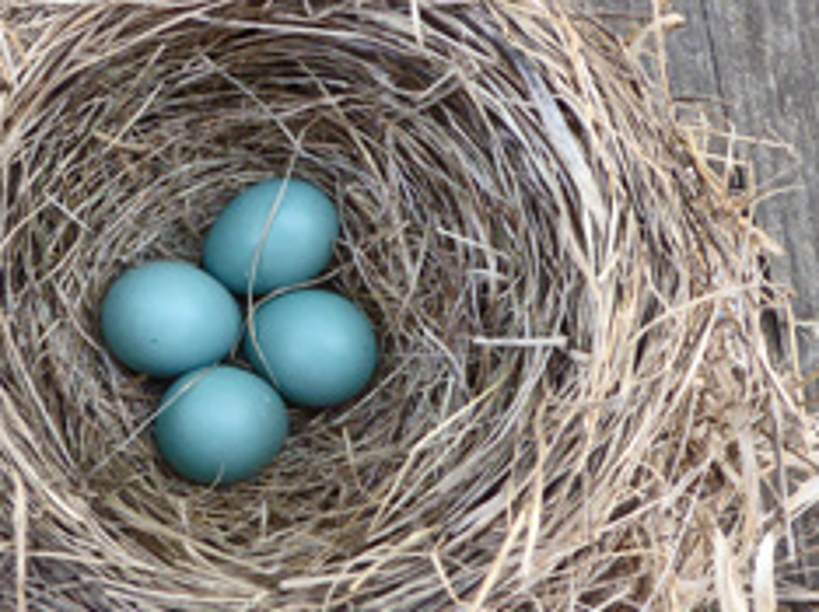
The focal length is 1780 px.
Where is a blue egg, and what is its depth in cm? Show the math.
Location: (271, 236)
Opposite edges: (211, 271), (334, 208)
Size in pixels = √((334 - 211)² + (271 - 208)²) = 138 px
Actual size ≈ 2.4 cm
Distance = focal length · actual size / size in pixels = 1780 · 2.4 / 138 = 31.0 cm
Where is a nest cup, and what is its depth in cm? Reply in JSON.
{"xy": [379, 512], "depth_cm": 26.8}
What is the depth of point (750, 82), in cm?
29.1
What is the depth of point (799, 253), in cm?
28.4
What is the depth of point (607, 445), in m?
0.242
